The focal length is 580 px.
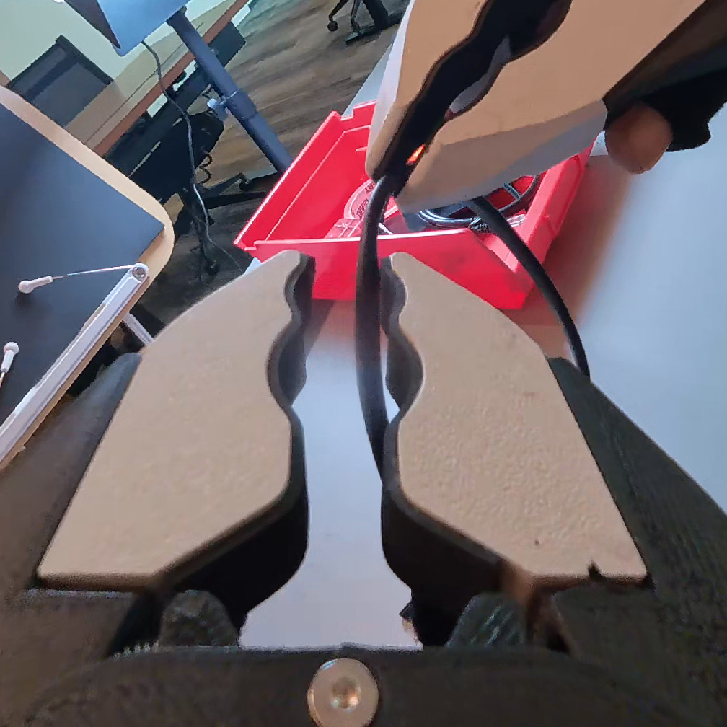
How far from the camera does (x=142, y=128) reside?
6.319 feet

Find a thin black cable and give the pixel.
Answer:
[366,357]

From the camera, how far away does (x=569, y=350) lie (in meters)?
0.419

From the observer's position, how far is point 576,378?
93 mm

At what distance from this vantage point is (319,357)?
56.6 cm

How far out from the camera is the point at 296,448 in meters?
0.081

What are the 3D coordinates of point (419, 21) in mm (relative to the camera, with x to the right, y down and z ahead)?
(15, -93, 147)

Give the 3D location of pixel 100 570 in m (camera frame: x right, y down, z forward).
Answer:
(-0.029, 0.022, 0.066)

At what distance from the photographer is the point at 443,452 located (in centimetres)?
8.0

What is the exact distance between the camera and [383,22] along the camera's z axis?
3.146 m

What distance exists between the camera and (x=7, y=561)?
0.066m

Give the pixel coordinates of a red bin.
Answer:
[466, 266]
